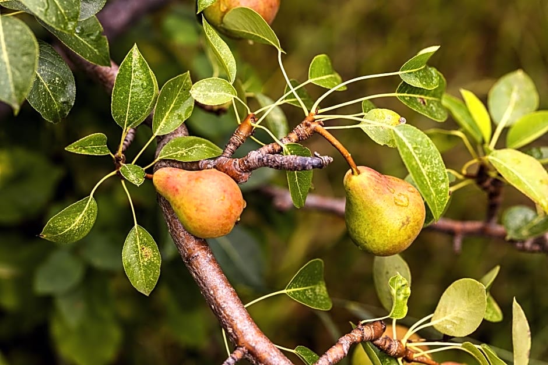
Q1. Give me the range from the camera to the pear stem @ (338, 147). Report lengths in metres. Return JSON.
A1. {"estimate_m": 0.621}

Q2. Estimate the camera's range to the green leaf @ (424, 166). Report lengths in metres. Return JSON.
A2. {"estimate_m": 0.589}

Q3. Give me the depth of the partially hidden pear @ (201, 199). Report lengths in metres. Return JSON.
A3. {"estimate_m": 0.601}

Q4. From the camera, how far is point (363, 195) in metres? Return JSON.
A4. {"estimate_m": 0.640}

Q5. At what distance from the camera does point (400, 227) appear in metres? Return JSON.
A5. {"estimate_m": 0.639}

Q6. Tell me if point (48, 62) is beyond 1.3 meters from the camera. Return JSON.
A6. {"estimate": false}

